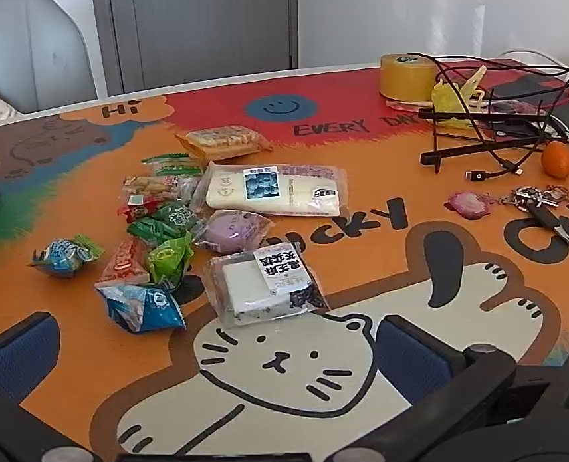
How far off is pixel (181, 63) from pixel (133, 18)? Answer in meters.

0.295m

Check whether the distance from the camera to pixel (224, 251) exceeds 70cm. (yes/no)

no

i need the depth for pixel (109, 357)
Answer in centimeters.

31.1cm

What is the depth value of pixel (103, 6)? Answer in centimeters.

176.6cm

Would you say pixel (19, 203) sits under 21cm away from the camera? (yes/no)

no

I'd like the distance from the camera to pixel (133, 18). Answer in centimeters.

184.4cm

